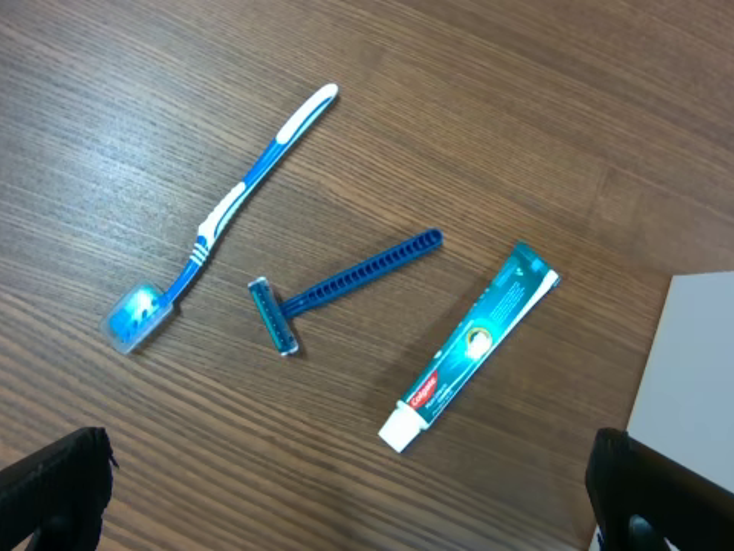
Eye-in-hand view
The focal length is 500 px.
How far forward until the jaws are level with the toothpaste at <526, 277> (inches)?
7.7
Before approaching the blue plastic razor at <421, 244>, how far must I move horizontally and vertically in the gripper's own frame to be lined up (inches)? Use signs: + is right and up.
1.6, -1.5
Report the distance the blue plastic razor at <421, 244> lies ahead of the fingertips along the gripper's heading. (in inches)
7.7
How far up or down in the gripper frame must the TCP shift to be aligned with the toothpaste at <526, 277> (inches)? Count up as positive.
-2.3
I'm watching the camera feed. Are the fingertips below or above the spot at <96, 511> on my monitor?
above
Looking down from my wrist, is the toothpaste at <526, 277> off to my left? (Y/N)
N
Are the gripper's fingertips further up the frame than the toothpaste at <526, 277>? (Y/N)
N
